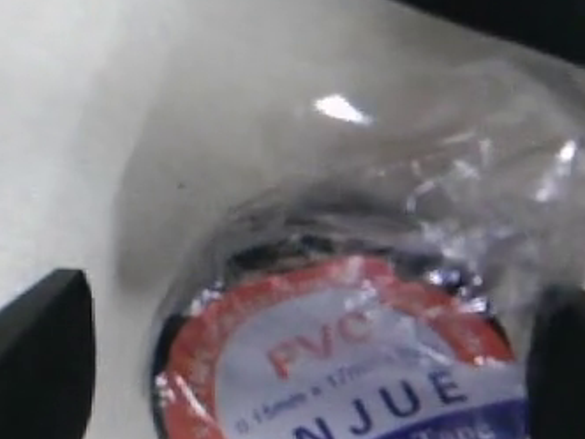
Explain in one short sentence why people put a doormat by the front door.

It lets people wipe dirt off their shoes before coming inside.

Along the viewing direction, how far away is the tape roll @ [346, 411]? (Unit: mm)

126

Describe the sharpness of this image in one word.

Blurry

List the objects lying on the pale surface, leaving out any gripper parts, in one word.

Tape

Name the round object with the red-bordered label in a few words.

A wrapped roll of PVC tape

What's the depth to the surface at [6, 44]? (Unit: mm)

122

